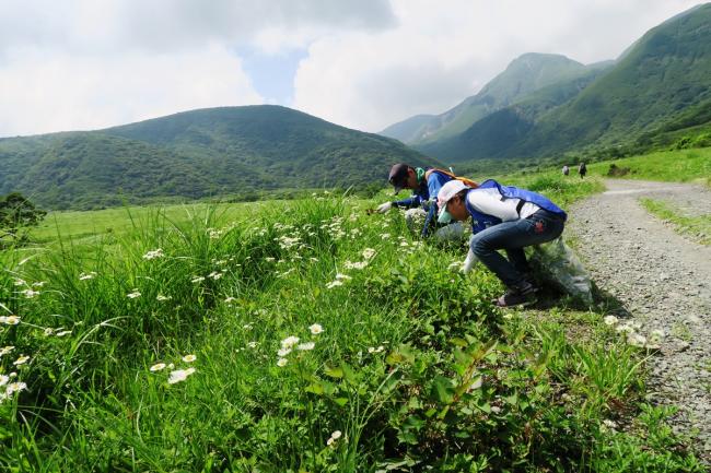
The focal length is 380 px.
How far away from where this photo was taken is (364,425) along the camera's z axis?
2283 mm

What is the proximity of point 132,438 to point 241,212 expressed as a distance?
6.20m

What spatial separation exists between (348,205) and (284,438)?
22.1 feet

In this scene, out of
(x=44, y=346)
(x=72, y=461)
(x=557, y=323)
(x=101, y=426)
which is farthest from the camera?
(x=557, y=323)

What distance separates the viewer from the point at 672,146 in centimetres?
6162

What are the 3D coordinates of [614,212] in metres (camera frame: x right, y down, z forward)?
(8.97, -0.83, 13.31)

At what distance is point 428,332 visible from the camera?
3723 mm

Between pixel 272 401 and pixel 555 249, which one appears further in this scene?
pixel 555 249

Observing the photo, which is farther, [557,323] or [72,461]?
[557,323]

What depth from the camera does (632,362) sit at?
10.8 feet

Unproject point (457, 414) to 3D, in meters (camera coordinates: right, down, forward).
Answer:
(0.61, 1.06, 2.28)

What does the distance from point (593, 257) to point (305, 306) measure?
19.7 ft

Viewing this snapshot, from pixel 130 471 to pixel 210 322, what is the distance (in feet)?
6.94

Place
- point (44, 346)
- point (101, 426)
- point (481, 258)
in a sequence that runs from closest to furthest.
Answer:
point (101, 426), point (44, 346), point (481, 258)

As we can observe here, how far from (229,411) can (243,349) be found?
0.79m

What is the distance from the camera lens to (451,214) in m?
5.39

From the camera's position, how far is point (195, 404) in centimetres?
258

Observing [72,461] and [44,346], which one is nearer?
[72,461]

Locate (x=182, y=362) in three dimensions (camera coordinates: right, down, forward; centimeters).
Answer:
(-156, 113, 345)

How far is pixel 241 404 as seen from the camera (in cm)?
254

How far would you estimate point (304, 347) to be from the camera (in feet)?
7.37

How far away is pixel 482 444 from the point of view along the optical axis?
95.5 inches

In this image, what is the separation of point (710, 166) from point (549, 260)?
2716 centimetres
